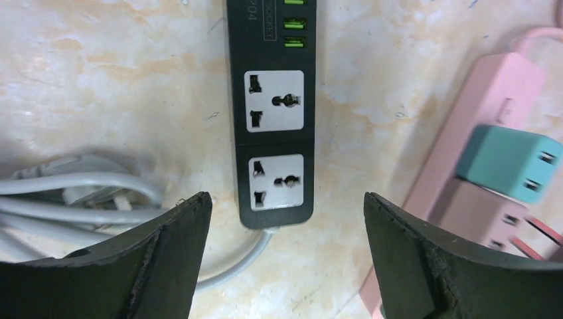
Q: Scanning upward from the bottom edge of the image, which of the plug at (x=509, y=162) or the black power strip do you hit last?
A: the black power strip
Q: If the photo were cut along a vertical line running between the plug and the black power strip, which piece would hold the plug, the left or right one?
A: right
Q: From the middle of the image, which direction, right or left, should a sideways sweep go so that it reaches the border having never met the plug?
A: left
